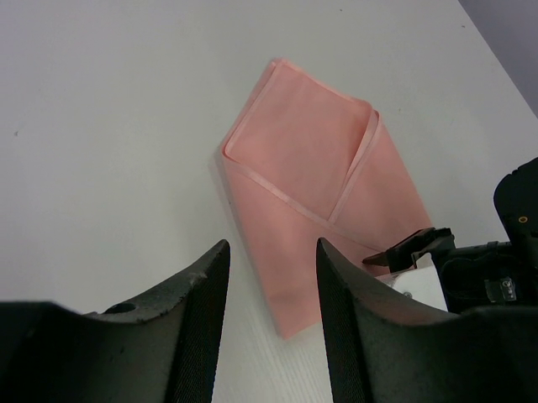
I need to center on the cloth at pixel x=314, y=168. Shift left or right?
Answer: Right
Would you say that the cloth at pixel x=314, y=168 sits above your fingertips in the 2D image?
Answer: Yes
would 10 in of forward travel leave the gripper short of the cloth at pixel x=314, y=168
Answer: No
